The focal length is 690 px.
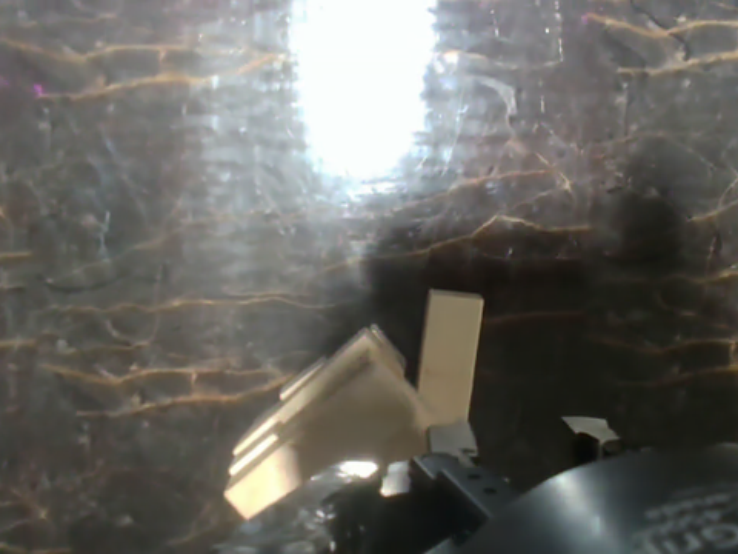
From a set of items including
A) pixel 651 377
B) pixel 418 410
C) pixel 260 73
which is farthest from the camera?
pixel 651 377

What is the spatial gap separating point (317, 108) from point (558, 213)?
0.120 meters

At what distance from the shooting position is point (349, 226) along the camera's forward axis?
1.057 feet

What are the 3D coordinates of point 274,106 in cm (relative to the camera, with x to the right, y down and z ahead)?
(-4.2, -7.6, 31.4)

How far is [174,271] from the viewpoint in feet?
1.068

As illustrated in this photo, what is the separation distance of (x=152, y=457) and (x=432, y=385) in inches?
5.58

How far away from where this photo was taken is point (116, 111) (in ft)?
1.032

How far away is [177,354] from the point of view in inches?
13.05

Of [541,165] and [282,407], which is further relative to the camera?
[541,165]

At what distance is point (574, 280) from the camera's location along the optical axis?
0.325 meters

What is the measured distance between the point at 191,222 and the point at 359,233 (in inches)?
3.01

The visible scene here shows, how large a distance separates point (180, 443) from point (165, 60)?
0.177 meters

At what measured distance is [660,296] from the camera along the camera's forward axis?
326 millimetres

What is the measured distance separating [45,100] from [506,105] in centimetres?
20.5

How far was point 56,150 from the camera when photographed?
0.317m

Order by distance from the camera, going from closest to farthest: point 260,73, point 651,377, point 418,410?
point 418,410 < point 260,73 < point 651,377

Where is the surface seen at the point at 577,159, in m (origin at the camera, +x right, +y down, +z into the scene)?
(0.096, -0.054, 0.317)

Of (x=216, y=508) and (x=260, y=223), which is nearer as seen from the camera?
(x=260, y=223)

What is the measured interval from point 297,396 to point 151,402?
0.084 m

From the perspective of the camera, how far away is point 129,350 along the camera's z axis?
331mm

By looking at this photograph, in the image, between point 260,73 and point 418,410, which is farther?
point 260,73

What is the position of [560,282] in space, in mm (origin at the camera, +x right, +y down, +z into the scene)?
(90, 3, 325)

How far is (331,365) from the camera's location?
293mm
